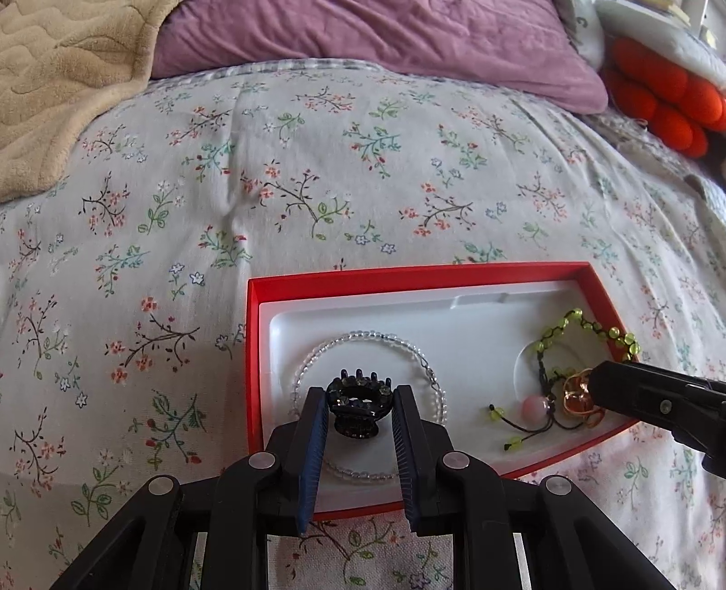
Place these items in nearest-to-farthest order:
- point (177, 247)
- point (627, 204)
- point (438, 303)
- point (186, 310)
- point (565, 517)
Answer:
point (565, 517), point (438, 303), point (186, 310), point (177, 247), point (627, 204)

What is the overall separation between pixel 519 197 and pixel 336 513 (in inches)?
10.68

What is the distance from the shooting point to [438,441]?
88 millimetres

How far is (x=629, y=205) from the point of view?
27.0 cm

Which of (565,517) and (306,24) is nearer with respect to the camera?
(565,517)

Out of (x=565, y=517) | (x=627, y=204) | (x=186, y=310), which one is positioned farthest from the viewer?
(x=627, y=204)

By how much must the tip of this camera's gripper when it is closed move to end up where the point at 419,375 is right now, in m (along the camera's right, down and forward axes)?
(0.024, -0.005, 0.006)

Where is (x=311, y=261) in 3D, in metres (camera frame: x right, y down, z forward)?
(-0.032, -0.027, 0.204)

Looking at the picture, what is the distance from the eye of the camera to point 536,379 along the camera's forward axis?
0.462 feet

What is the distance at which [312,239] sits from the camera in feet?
0.701

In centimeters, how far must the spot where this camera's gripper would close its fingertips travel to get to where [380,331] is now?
2.8

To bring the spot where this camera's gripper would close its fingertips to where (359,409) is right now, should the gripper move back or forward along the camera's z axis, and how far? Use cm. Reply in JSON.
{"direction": "back", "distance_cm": 2.2}

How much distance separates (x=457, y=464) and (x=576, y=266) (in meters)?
0.138

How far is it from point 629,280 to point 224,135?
0.369 metres

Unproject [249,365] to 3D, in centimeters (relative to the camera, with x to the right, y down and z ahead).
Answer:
(-4.0, 2.1, 11.1)

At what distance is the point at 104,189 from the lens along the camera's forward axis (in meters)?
0.207

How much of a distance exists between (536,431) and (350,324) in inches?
3.81

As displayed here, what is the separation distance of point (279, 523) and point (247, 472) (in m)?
0.015

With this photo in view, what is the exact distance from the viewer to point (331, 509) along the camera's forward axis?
9.6cm

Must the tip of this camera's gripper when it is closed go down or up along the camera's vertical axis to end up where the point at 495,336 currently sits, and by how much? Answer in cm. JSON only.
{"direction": "up", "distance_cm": 1.9}

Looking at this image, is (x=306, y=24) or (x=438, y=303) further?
(x=306, y=24)

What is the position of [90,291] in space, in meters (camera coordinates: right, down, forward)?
(-0.186, -0.009, 0.169)

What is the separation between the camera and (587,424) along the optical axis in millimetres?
119

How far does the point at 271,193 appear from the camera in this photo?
0.219 metres

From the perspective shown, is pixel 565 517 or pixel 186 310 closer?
pixel 565 517

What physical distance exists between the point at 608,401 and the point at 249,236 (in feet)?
0.721

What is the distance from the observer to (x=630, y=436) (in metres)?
0.151
